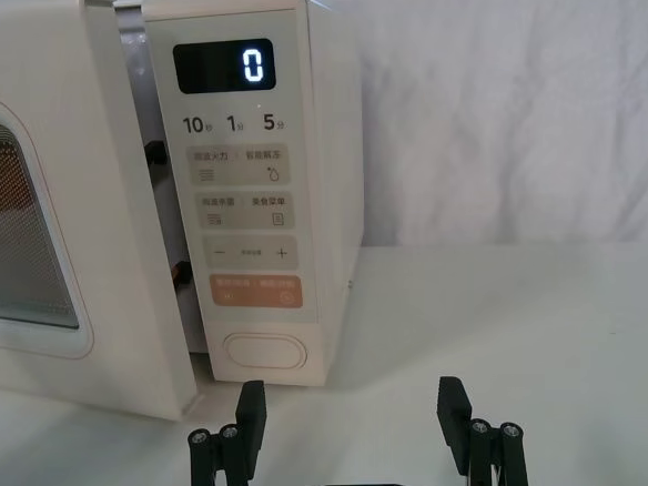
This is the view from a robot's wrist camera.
### Roughly how far is the spot at pixel <165, 476> from the spot at pixel <118, 81> in the actual scene in centimeters? Just the number.
21.5

### Estimate the distance between the camera and the spot at pixel <118, 81>. Use centimeters. Just the number.
19.0

### How far off is the spot at pixel <293, 38> from the spot at pixel <562, 355> in centimeters? Just the number.
29.4

### For this image, determine the depth of the spot at pixel <562, 355>. Use centimeters. Just the number.
32.8

### What's the distance from my viewpoint to the spot at pixel <462, 112> in centimeters? Just the number.
53.6

### farther from camera: the spot at pixel <388, 461> or the spot at pixel <293, 38>?
spot at pixel <388, 461>

